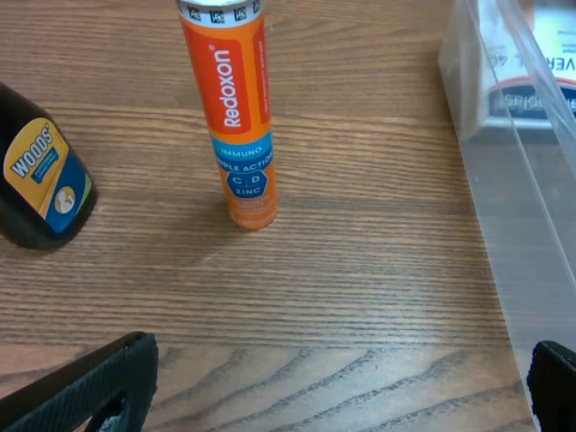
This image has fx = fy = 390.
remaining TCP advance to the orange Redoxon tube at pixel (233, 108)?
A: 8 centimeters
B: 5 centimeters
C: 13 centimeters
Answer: A
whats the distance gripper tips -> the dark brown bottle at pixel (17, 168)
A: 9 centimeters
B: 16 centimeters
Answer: B
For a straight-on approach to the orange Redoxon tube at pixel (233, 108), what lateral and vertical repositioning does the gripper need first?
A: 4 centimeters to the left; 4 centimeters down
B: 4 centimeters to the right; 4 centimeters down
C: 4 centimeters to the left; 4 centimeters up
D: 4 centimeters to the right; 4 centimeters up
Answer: C
